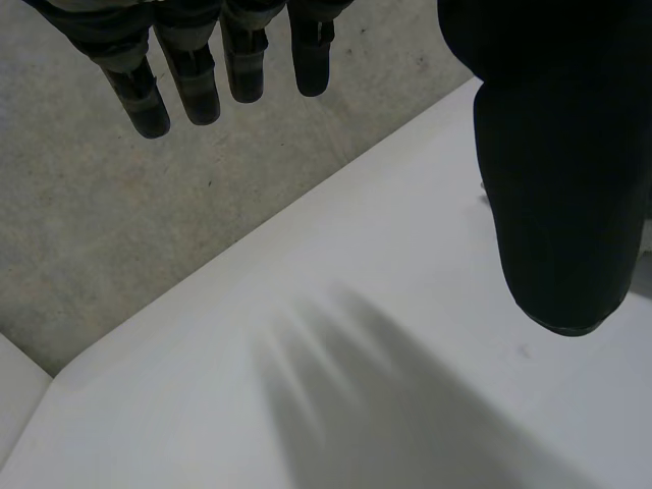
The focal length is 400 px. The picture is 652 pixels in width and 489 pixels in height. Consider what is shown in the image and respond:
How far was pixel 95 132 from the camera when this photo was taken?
557mm

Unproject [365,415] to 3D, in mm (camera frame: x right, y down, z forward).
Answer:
(19, 85, 203)

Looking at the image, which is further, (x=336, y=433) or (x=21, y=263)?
(x=21, y=263)

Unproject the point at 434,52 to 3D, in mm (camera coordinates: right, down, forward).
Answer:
(191, -347, 705)

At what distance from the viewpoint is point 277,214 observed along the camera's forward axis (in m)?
0.657

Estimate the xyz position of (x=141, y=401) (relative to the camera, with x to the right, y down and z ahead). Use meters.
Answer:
(-0.169, 0.140, 0.360)

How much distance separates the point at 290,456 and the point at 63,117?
1.829ft

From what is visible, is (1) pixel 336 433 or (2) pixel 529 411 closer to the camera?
(2) pixel 529 411

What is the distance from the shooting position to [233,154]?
626 millimetres

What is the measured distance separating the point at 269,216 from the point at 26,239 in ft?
1.137

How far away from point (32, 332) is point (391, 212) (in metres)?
0.557

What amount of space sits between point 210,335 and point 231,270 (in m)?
0.149

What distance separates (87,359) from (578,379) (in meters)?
0.615

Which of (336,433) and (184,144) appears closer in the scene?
(336,433)

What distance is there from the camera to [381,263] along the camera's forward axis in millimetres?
325

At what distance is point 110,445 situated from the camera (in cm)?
32.5

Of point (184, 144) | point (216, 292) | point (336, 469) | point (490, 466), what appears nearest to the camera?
point (490, 466)

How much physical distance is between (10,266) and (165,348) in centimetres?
31.1

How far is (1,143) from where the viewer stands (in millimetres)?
525

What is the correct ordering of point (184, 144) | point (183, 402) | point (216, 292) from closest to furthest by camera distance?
point (183, 402) → point (216, 292) → point (184, 144)

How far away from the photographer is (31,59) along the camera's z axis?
51.6 centimetres

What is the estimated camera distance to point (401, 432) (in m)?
0.183

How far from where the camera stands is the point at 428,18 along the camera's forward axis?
0.688 meters
